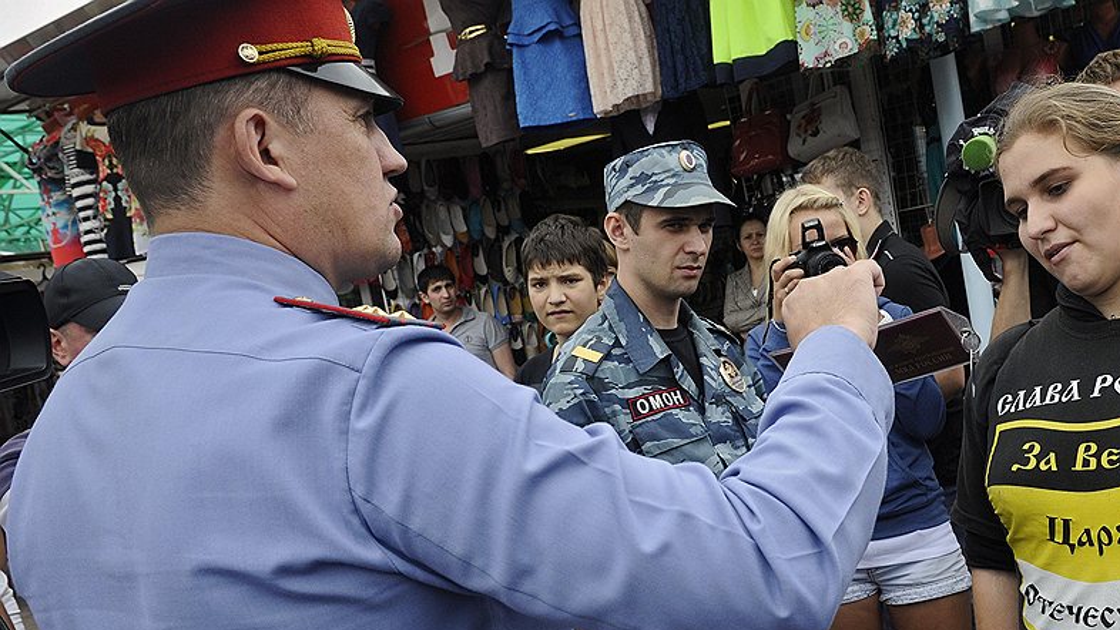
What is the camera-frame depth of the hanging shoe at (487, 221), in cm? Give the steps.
Opposite edges: (486, 197), (492, 239)
True span across the view ≈ 31.0 cm
Span in pixels = sqrt((492 - 486)^2 + (239 - 197)^2) = 42 px
Focal length ≈ 1050 px
Depth = focal length * true span / span in pixels = 1050 * 31.0 / 42 = 775.0 cm
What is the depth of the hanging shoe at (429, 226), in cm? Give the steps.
Opposite edges: (427, 199), (433, 247)
True span across the view ≈ 35.7 cm
Span in pixels = sqrt((433 - 427)^2 + (247 - 199)^2) = 48 px
Depth = focal length * true span / span in pixels = 1050 * 35.7 / 48 = 780.9 cm
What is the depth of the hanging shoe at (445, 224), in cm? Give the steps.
Opposite edges: (439, 200), (449, 247)
True span across the view ≈ 34.5 cm
Span in pixels = sqrt((449 - 439)^2 + (247 - 200)^2) = 48 px
Depth = focal length * true span / span in pixels = 1050 * 34.5 / 48 = 754.7 cm
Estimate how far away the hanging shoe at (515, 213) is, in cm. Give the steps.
Opposite edges: (510, 190), (520, 237)
True span across the view ≈ 35.4 cm
Span in pixels = sqrt((520 - 510)^2 + (237 - 190)^2) = 48 px
Depth = focal length * true span / span in pixels = 1050 * 35.4 / 48 = 774.4 cm
